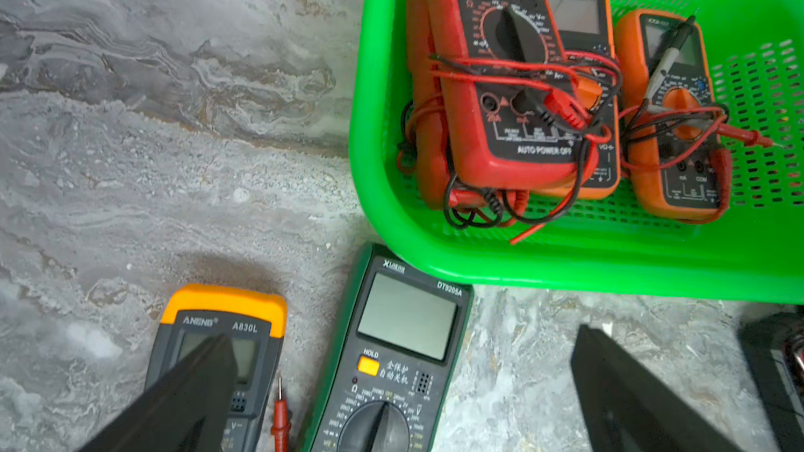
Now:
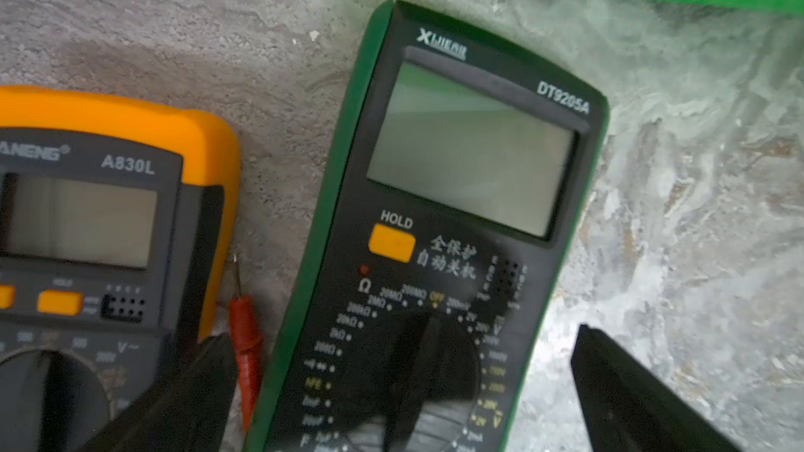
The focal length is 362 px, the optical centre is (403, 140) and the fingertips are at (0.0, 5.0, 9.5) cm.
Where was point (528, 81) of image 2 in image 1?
[433, 281]
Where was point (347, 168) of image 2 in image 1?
[349, 327]
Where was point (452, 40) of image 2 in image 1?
[398, 264]
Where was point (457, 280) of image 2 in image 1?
[398, 385]
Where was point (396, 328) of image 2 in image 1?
[371, 411]
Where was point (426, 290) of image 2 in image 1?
[383, 390]
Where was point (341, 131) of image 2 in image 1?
[345, 308]
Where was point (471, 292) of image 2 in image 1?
[405, 391]
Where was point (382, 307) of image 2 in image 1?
[362, 400]
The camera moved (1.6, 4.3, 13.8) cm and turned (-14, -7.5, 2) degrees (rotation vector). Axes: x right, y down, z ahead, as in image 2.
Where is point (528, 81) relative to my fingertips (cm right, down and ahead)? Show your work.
In image 1: (433, 281)
Lens distortion: small, but non-square pixels can throw off triangulation
Depth by eye ≈ 11.2 cm
Right of the camera = (x − centre x) × depth ÷ focal length = (528 − 403) × 11.2 ÷ 362 = 3.9 cm
Down from the camera = (y − centre y) × depth ÷ focal length = (81 − 140) × 11.2 ÷ 362 = -1.8 cm
From the fingertips = (right, down, depth) − fingertips = (3.9, -1.8, 11.2) − (0.0, 5.0, 9.5) = (3.9, -6.8, 1.7) cm
Would the fingertips close on that exact spot? no
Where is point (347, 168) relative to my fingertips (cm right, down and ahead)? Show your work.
In image 1: (349, 327)
Lens distortion: small, but non-square pixels can throw off triangulation
Depth by eye ≈ 10.2 cm
Right of the camera = (x − centre x) × depth ÷ focal length = (347 − 403) × 10.2 ÷ 362 = -1.6 cm
Down from the camera = (y − centre y) × depth ÷ focal length = (168 − 140) × 10.2 ÷ 362 = 0.8 cm
From the fingertips = (right, down, depth) − fingertips = (-1.6, 0.8, 10.2) − (0.0, 5.0, 9.5) = (-1.6, -4.2, 0.7) cm
Would the fingertips close on that exact spot? no
